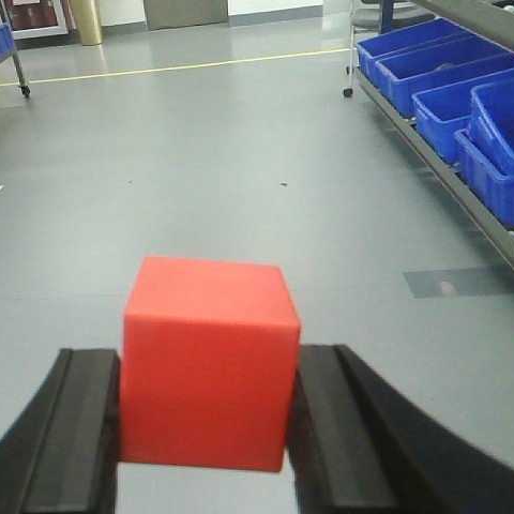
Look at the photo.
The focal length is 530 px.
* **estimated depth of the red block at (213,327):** 4 inches
